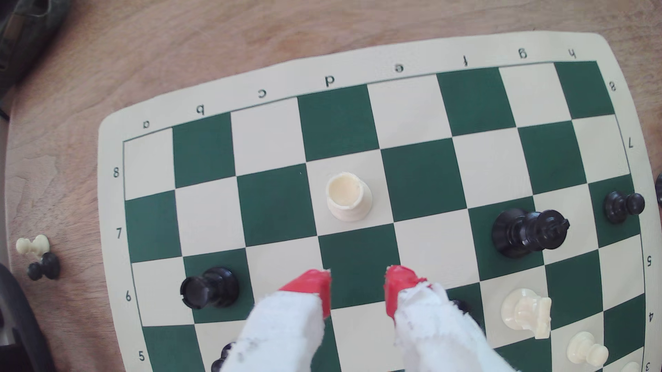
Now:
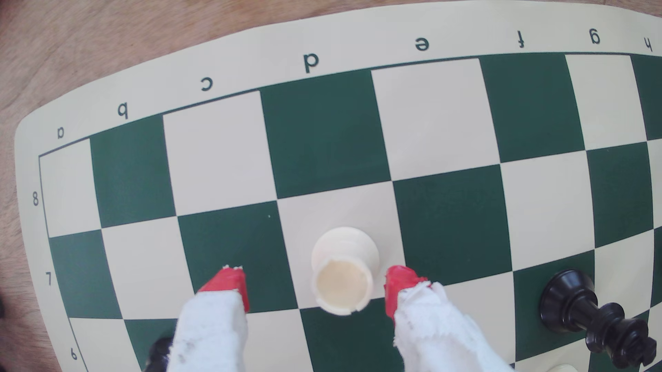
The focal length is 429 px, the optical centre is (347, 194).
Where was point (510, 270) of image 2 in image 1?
[465, 207]
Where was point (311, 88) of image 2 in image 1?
[330, 96]
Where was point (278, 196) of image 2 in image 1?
[307, 160]
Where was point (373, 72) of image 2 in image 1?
[368, 86]
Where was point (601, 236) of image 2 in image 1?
[537, 186]
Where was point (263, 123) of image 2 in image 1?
[299, 116]
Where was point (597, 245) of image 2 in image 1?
[534, 192]
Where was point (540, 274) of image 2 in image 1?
[489, 211]
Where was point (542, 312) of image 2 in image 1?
[496, 242]
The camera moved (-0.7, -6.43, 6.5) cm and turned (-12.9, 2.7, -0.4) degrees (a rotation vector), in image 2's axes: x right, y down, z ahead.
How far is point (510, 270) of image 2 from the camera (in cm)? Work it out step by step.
In image 1: (465, 207)
Lens distortion: too large to triangulate
Depth ≈ 13.6 cm
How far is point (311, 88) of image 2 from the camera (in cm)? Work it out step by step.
In image 1: (330, 96)
Lens distortion: small
With the camera's turn undone = (330, 96) rotated by (12.9, -2.7, 0.4) degrees = (308, -14)
Parallax in y = -14 − 88 = -102 px
Pixels from centre = -14 − 194 = -208 px
Depth = (focal length × move down − pixels from centre × move ahead) ÷ parallax = (429 × (-6.43) − (-208) × 6.5) ÷ (-102) = (-2758.47 − (-1352)) ÷ (-102) = -1406.47 ÷ (-102) = 13.8 cm
